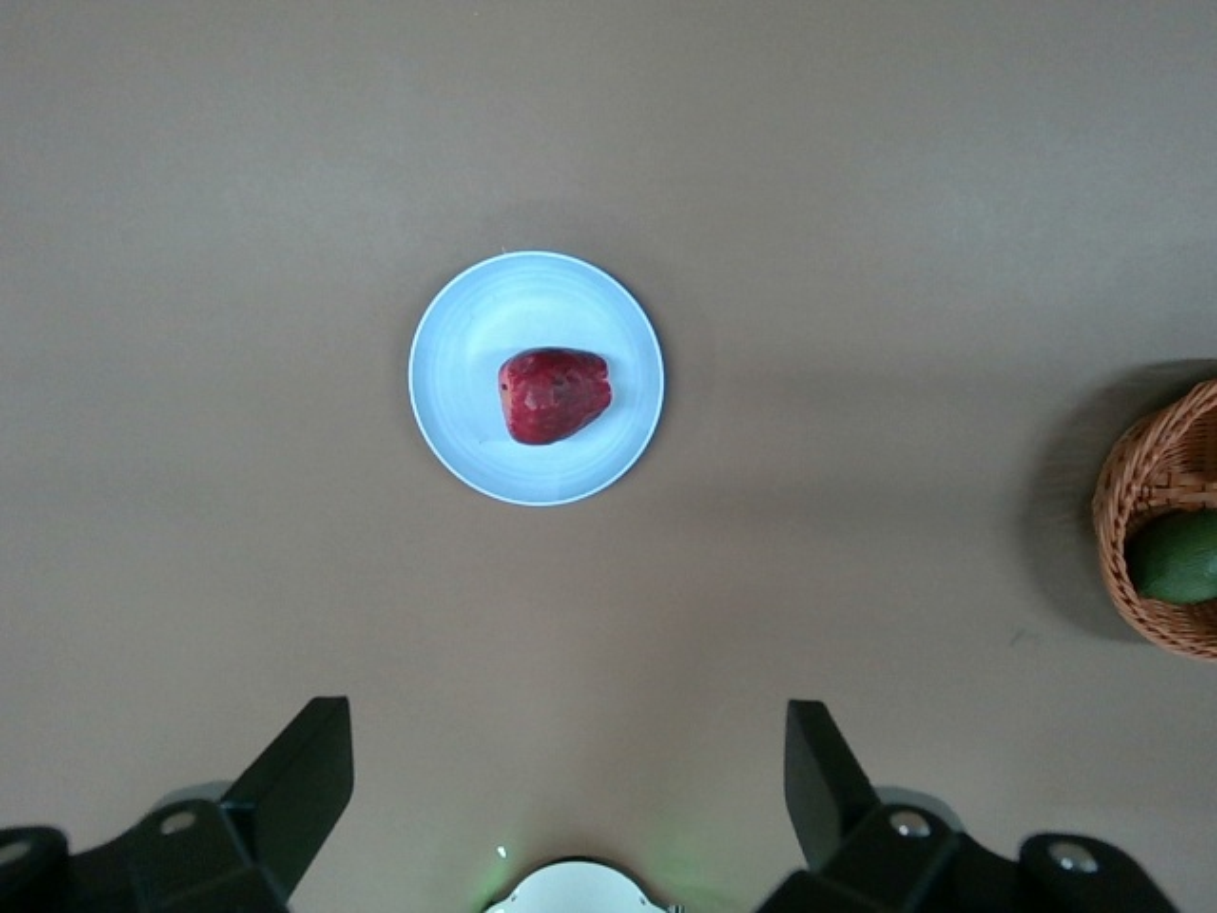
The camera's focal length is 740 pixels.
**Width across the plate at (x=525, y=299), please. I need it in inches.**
Around 8 inches.

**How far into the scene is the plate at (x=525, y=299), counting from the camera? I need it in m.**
Around 0.58 meters.

